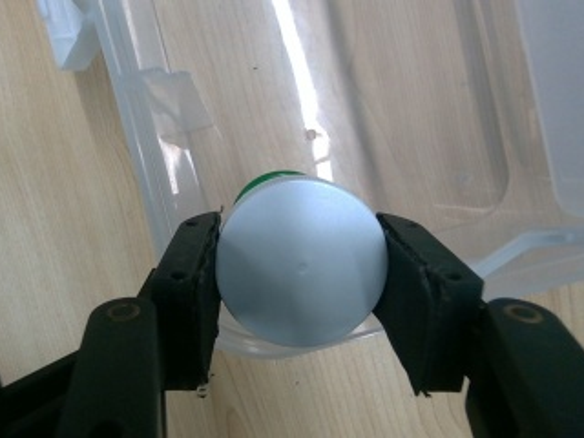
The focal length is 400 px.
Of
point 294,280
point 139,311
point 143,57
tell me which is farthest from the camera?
point 143,57

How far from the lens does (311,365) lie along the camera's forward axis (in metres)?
0.235

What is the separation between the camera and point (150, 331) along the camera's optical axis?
0.203ft

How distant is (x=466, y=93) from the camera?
0.233 meters

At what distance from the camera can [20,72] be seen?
0.688 feet

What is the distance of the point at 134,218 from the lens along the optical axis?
0.724 ft

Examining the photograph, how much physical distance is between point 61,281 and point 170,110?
11.7 centimetres

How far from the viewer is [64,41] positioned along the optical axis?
156 mm

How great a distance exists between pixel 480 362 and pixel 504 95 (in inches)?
8.22

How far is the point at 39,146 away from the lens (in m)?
0.213

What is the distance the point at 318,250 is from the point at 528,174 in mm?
203

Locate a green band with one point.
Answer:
(272,179)

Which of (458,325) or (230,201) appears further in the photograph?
(230,201)

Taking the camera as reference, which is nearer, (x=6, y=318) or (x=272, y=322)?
(x=272, y=322)

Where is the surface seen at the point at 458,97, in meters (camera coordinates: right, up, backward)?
(0.094, 0.069, -0.233)

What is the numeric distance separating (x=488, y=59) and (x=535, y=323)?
210mm

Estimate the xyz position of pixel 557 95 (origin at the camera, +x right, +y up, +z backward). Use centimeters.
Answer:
(15.1, 7.1, -23.7)

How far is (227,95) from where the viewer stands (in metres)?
0.220
